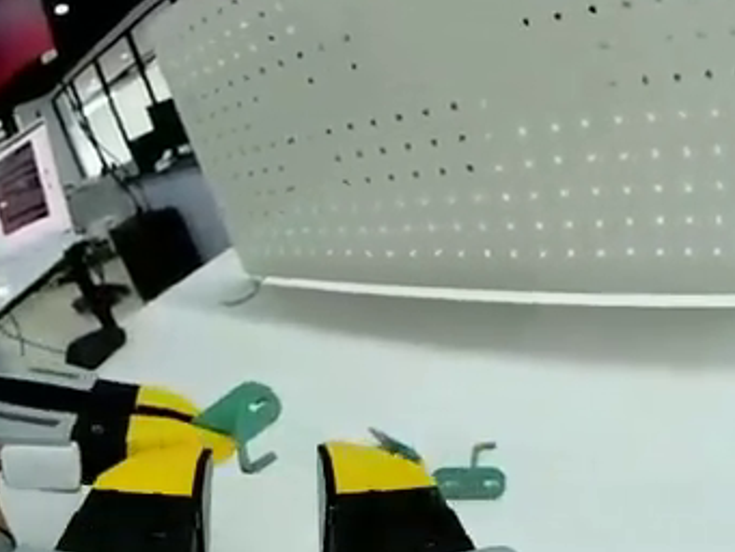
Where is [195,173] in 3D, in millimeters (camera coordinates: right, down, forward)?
(-936, -561, 2323)

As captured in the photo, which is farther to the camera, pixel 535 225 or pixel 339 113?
pixel 339 113

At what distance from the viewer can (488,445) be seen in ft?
0.894

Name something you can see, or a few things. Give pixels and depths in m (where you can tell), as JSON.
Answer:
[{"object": "white table", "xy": [688, 456]}, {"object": "white perforated mounting plate", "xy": [535, 89], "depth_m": 0.297}, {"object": "monitor", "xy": [20, 192], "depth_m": 0.694}]

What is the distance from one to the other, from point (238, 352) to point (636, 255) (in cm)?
39.0

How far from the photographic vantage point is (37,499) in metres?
0.292

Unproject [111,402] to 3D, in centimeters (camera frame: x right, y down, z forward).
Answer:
(-10.9, 5.9, 17.2)

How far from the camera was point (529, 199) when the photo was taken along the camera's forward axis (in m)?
0.348

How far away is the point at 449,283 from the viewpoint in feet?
1.429

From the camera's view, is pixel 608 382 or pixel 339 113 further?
pixel 339 113

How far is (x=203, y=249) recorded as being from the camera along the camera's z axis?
8.504ft

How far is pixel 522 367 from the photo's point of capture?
1.076 feet

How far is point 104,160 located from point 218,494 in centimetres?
575.9

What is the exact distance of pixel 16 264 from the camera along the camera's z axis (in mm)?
693

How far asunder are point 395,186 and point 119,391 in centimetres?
29.8

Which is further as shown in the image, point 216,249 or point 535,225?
point 216,249

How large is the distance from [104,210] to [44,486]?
4.955m

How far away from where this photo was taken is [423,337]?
400 mm
